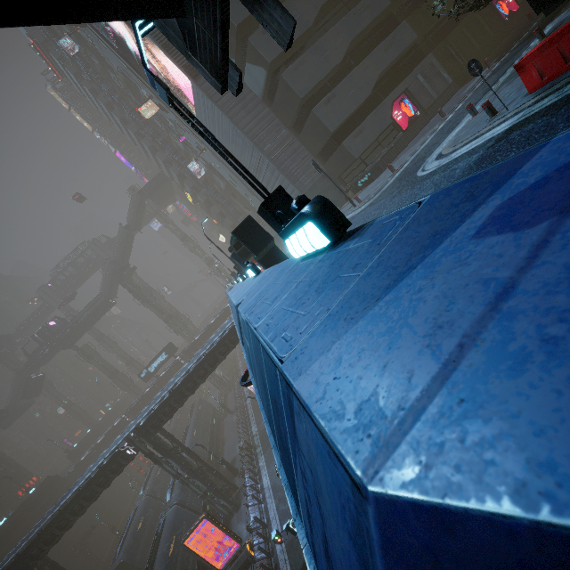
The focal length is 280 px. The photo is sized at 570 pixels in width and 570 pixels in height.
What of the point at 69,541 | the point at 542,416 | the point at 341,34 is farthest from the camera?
the point at 69,541

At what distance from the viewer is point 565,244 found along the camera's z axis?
22.8 inches

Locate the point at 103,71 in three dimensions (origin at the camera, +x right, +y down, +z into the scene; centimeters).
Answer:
(-2681, -3155, 4216)

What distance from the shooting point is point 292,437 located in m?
1.32

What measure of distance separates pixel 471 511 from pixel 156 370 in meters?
55.9

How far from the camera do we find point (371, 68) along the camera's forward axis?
2045 cm

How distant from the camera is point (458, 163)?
859 centimetres

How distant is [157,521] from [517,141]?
44.7m

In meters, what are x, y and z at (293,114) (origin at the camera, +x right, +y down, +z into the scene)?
(0.63, -12.76, 21.33)

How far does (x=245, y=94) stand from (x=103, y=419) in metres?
75.5

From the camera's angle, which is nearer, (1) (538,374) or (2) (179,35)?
(1) (538,374)

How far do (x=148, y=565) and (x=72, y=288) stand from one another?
68.9 meters

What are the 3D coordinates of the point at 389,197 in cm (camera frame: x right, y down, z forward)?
(462, -387, 1258)

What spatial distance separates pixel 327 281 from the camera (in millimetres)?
1797

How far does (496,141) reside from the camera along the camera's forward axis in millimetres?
7477

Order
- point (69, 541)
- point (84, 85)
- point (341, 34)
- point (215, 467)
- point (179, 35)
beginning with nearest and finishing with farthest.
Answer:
point (179, 35)
point (341, 34)
point (215, 467)
point (69, 541)
point (84, 85)

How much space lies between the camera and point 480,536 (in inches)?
14.8

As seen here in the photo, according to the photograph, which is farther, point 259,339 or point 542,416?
point 259,339

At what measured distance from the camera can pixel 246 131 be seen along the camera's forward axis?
2252 cm

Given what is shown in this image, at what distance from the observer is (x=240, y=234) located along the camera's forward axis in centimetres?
1194

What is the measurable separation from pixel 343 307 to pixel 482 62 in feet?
106

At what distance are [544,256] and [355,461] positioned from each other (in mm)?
581

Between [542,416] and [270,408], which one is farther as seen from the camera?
[270,408]
